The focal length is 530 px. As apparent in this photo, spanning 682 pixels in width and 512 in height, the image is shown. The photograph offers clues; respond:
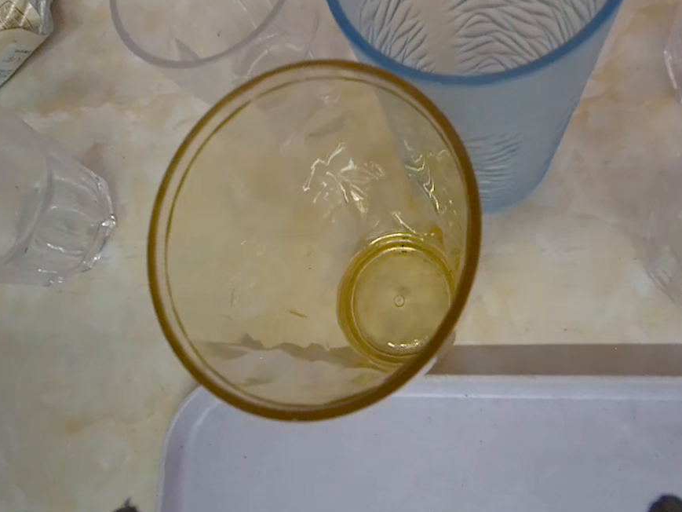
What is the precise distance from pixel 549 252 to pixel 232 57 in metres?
0.161

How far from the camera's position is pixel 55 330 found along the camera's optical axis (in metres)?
0.311

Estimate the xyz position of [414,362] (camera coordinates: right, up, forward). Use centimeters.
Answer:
(1.7, -2.2, 11.8)

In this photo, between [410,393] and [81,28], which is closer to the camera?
[410,393]

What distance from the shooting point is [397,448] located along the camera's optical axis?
24.3 centimetres

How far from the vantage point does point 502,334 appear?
0.241 m

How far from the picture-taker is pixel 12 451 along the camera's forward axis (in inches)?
11.91

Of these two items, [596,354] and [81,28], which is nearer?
[596,354]

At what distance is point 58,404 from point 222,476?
0.333 feet

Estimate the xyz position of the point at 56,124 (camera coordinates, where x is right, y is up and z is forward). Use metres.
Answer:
(-0.171, 0.076, 0.340)

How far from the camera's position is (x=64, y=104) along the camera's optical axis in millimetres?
342

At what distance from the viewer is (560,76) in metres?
0.129

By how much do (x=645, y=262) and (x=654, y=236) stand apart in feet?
0.057

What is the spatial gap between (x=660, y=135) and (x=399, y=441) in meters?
0.184

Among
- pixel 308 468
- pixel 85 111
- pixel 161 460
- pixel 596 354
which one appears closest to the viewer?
pixel 596 354

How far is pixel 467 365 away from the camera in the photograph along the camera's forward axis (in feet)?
0.797

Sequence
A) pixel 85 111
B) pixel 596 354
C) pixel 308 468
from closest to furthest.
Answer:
pixel 596 354, pixel 308 468, pixel 85 111

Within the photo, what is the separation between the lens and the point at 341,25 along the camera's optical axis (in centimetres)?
13.6

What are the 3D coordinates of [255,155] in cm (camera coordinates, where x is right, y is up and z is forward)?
(-2.3, 2.7, 15.1)

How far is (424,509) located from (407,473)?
0.015 m

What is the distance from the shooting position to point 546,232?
24.3 centimetres

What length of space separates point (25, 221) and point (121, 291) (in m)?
0.063

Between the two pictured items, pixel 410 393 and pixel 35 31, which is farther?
pixel 35 31
